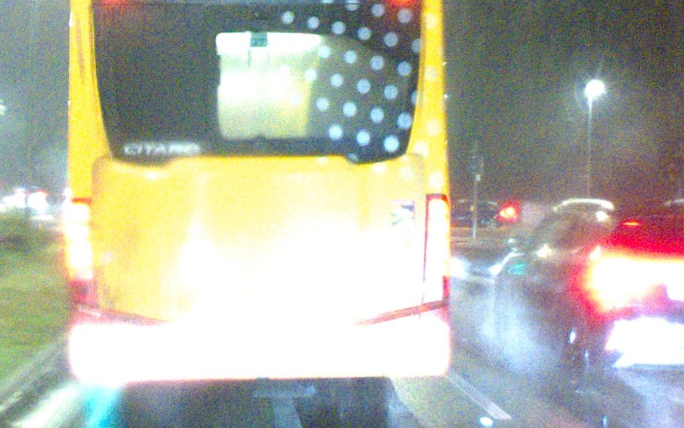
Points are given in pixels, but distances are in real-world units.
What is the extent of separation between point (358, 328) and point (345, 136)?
1153mm

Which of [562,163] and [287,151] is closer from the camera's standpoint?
[287,151]

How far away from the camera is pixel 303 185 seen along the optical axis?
23.4 feet

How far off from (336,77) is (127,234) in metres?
1.60

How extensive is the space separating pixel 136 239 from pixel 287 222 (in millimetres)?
946

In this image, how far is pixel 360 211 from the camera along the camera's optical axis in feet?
23.5

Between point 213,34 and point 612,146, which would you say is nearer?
point 213,34

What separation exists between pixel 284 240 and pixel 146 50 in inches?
55.6

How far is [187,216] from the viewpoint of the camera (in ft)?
23.1

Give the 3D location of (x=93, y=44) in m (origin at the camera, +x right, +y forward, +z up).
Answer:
(-1.55, 7.04, 1.00)

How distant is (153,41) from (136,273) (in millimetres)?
1379

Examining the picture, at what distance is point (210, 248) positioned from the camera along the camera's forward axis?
7.07 m

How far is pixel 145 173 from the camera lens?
7024 mm

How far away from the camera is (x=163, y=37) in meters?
7.03

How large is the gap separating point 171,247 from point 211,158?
59 cm

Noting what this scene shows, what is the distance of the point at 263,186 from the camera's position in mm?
7093

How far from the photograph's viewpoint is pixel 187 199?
7056mm

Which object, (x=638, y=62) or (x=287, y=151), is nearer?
(x=287, y=151)

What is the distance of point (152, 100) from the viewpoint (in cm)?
708

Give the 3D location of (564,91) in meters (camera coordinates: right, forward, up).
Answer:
(2.14, 11.17, 1.13)

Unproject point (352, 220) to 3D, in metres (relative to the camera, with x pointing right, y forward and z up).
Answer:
(0.06, 7.15, -0.04)
